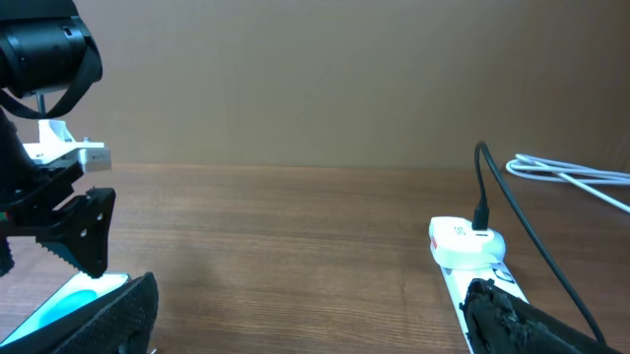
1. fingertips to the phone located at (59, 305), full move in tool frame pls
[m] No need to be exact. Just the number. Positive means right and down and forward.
[-0.26, 0.18, 0.16]
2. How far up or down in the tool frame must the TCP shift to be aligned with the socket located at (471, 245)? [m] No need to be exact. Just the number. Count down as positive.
0.13
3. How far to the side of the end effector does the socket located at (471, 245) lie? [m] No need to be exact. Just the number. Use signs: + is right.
0.16
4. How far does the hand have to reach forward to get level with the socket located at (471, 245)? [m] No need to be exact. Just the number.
0.20
